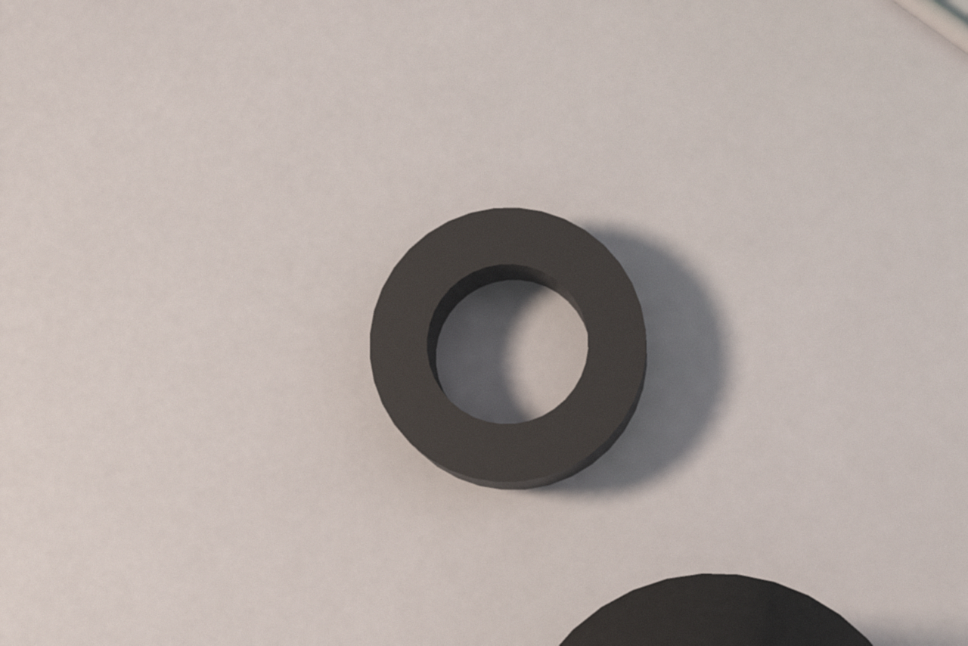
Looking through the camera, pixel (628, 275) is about fifty centimetres away.
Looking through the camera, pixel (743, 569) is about forty-nine centimetres away.
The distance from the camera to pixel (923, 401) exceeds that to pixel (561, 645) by fourteen centimetres.
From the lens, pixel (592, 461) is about forty-nine centimetres away.
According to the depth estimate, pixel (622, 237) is fifty centimetres from the camera.
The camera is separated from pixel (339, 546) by forty-nine centimetres.
